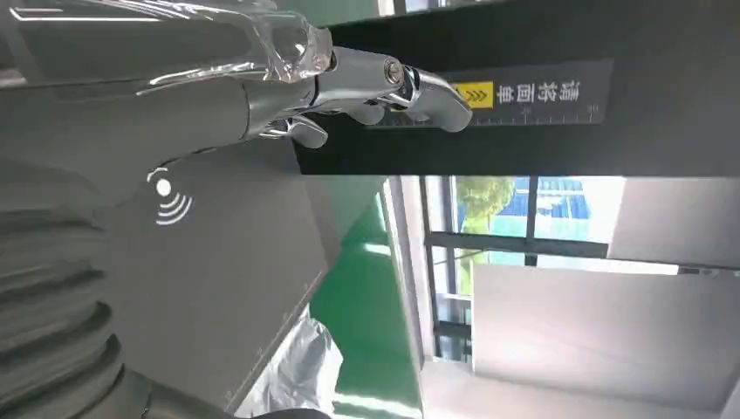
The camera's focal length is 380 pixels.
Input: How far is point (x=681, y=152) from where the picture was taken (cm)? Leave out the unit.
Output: 25.9
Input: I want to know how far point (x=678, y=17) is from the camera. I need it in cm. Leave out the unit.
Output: 22.7
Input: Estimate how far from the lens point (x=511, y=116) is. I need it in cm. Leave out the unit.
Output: 29.3
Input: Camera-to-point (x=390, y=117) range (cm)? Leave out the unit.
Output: 33.0
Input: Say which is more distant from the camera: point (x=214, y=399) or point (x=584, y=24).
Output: point (x=214, y=399)
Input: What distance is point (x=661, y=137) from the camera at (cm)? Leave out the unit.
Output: 25.9
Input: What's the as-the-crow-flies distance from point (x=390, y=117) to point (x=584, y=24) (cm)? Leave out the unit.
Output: 15.7
